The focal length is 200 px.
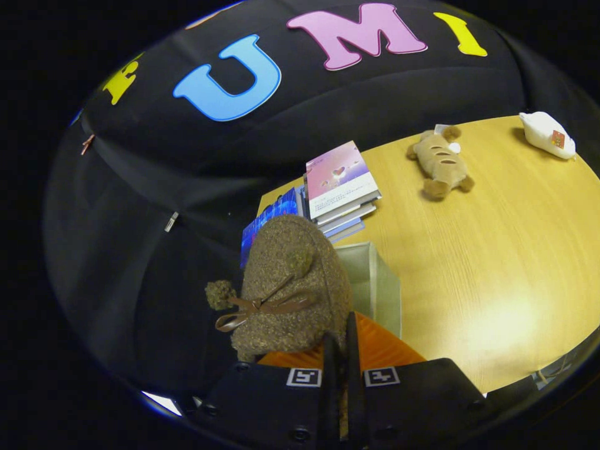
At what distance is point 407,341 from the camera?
0.868ft

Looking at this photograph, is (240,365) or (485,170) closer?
(240,365)

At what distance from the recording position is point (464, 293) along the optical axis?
24.7cm

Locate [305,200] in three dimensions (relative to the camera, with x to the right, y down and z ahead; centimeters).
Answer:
(1.3, -7.4, 55.1)

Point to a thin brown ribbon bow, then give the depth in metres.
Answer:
[256, 307], 0.120 metres

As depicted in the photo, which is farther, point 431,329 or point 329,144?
point 329,144

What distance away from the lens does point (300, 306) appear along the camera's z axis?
0.114m

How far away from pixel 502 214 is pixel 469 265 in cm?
15.2

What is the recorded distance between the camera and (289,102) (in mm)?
533

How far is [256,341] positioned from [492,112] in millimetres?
990

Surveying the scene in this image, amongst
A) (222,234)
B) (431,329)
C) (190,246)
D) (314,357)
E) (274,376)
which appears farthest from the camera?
(222,234)

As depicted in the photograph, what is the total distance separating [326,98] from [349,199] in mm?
401

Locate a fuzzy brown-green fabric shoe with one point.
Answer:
(294,294)

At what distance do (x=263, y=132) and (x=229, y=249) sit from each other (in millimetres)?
649

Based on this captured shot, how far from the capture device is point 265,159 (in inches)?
28.91

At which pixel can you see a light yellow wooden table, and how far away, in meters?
[500,250], 0.234 meters

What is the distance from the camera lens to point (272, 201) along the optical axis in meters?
0.802

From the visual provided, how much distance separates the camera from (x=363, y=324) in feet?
0.375

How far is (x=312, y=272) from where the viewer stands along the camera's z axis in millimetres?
135

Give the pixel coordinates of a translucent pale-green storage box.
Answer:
(374, 281)

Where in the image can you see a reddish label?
[560,141]

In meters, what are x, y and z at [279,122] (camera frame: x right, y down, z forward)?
(-0.085, -0.384, 0.599)
